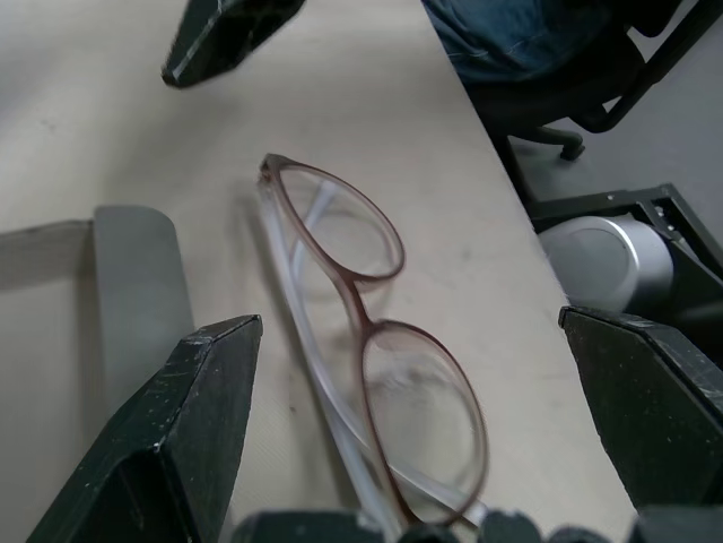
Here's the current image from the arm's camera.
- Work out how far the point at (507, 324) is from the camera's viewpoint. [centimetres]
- Roughly 14.4 cm
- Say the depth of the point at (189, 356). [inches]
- Roughly 2.9 in
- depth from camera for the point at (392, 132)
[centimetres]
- Roughly 18.6 cm
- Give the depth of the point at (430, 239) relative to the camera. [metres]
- Roughly 0.159 m
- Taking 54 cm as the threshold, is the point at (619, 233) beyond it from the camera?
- No
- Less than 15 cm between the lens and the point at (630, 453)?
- Yes
